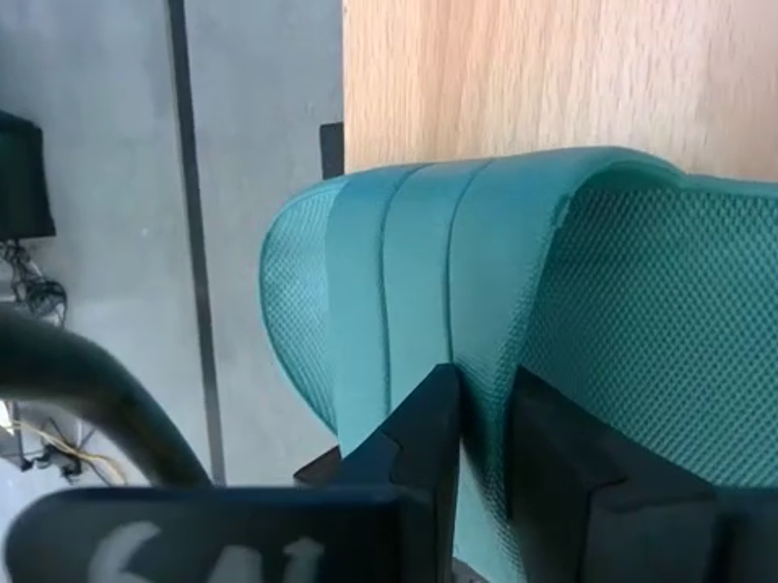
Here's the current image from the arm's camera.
Relative to my fingers, the teal slide at pixel (723, 306) is on my right.
Looking through the wrist camera, the vertical separation between the gripper's forward line and the teal slide at pixel (723, 306) is 0.6 inches up.
The forward distance from the fingertips along the approach axis to the teal slide at pixel (723, 306) is 0.3 inches.
